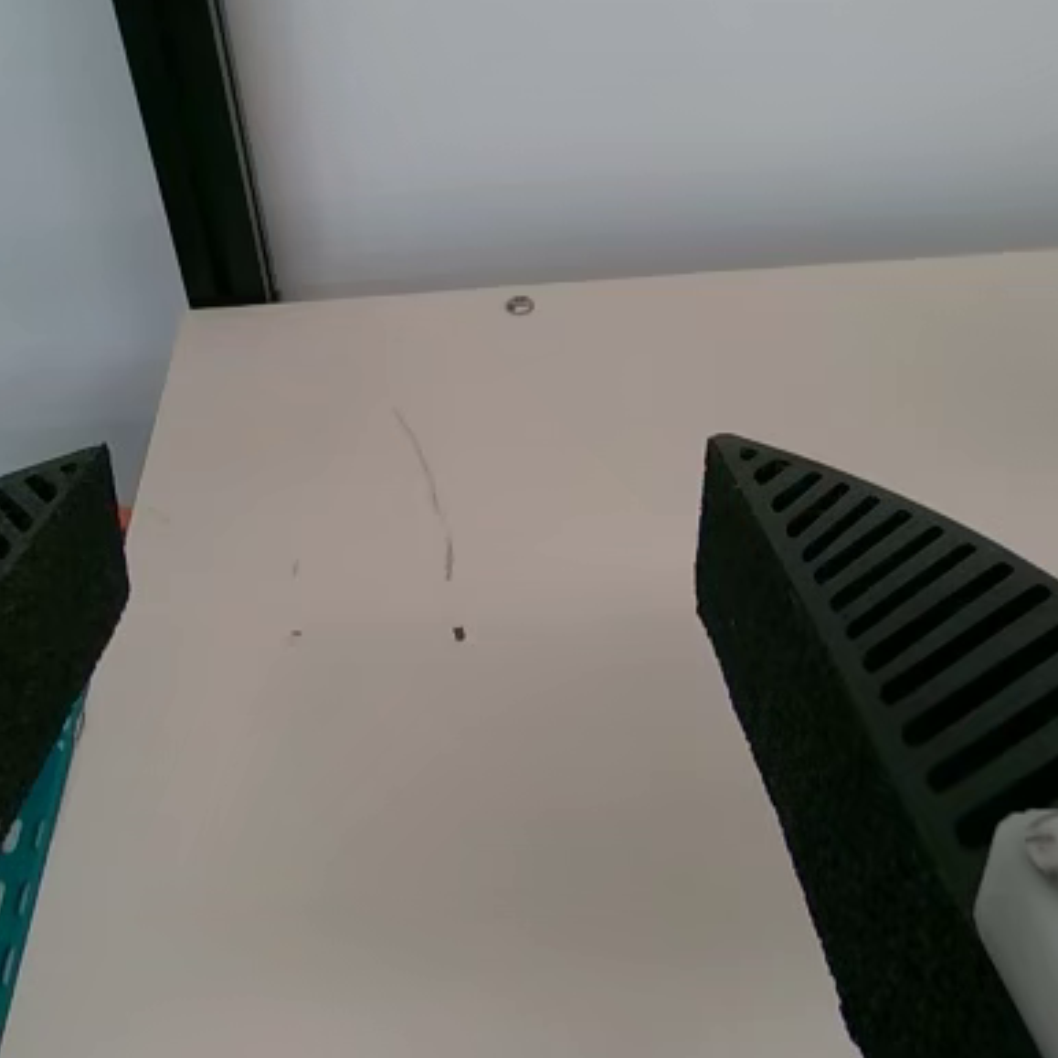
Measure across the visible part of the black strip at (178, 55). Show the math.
True size: about 4.2 cm
Edges: (130, 66), (229, 44)
Size in pixels = sqrt((229 - 130)^2 + (66 - 44)^2) = 101 px
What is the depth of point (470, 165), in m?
0.54
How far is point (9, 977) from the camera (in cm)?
30.4
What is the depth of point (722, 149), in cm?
54.3
